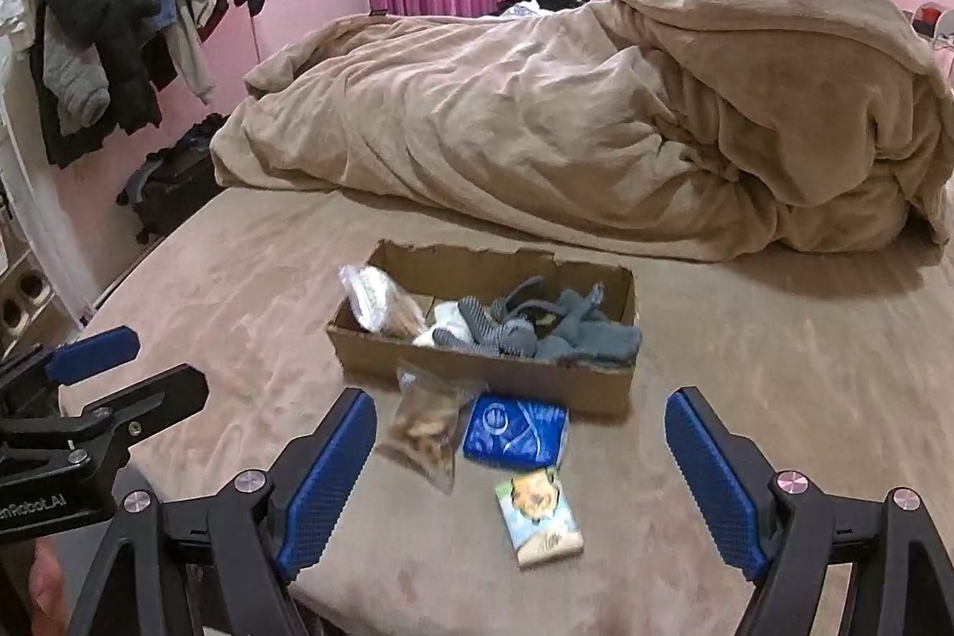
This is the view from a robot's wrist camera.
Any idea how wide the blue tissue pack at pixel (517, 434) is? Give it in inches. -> roughly 3.0 inches
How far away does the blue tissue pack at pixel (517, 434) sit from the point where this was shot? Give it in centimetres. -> roughly 32.1 centimetres
